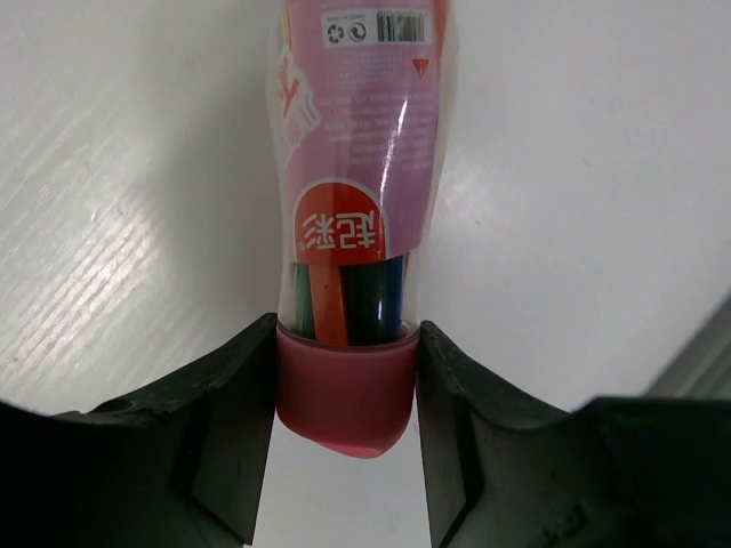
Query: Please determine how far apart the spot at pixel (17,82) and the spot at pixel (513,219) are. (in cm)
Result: Close to 18.3 centimetres.
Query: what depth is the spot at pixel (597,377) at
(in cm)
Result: I'd estimate 24.1 centimetres.
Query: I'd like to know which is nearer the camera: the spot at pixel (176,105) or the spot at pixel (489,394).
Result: That would be the spot at pixel (489,394).
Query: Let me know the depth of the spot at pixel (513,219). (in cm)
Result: The spot at pixel (513,219) sits about 19.8 centimetres away.
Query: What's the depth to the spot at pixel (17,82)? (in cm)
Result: Maybe 13.1 centimetres.
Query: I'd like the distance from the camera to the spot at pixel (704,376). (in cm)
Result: It's roughly 27.3 centimetres from the lens.
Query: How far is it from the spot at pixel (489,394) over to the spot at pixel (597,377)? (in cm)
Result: That's roughly 19.0 centimetres.
